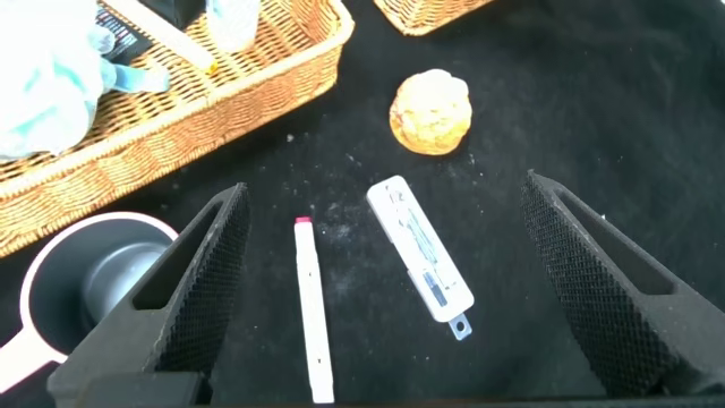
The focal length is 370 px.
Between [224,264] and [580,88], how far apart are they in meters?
0.47

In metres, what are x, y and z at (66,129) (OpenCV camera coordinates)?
(-0.185, -0.046, 0.231)

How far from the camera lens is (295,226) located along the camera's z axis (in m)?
0.30

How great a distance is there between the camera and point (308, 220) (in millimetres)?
293

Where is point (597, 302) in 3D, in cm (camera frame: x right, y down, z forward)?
(5.5, 2.3, 8.3)

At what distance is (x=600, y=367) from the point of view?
0.08 m

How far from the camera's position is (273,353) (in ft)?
0.87

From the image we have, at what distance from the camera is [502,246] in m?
0.34

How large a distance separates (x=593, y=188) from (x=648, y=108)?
161 mm

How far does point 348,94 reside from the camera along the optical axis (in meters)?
0.35

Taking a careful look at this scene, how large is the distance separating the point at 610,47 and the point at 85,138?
589 mm

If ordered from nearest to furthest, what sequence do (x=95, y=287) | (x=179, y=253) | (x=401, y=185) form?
(x=179, y=253) < (x=95, y=287) < (x=401, y=185)

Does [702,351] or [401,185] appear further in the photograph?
[401,185]

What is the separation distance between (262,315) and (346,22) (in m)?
0.24

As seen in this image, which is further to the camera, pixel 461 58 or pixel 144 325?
pixel 461 58

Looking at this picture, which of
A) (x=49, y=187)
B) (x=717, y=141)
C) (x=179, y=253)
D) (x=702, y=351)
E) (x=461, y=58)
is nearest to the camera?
(x=702, y=351)

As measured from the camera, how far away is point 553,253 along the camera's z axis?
100mm

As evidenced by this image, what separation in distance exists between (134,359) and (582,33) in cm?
57.6

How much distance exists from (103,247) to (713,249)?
576 millimetres

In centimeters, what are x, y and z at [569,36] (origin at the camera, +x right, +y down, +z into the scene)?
(27.0, -20.9, 45.8)

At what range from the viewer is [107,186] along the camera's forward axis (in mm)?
254

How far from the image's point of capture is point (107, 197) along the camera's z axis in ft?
0.87
